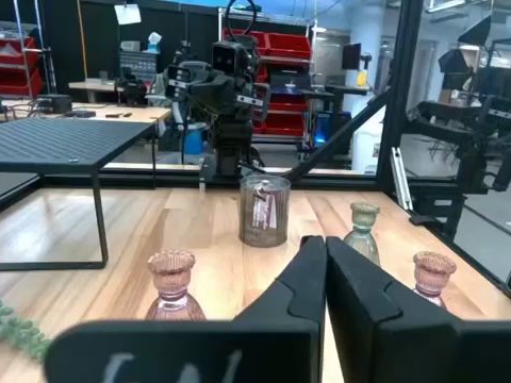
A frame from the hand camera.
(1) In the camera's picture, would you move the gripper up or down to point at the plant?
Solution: down
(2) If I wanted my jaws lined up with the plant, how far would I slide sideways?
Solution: left by 26.3 centimeters
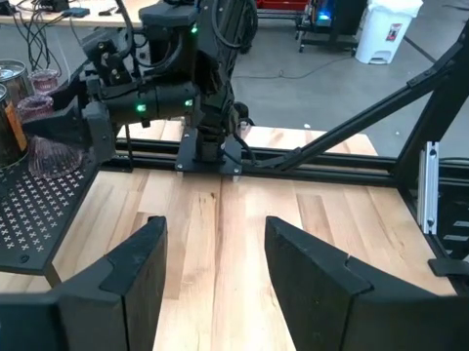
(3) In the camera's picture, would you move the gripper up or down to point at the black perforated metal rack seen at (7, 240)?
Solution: down
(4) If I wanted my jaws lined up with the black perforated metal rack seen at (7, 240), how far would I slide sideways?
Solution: left by 20.1 centimeters
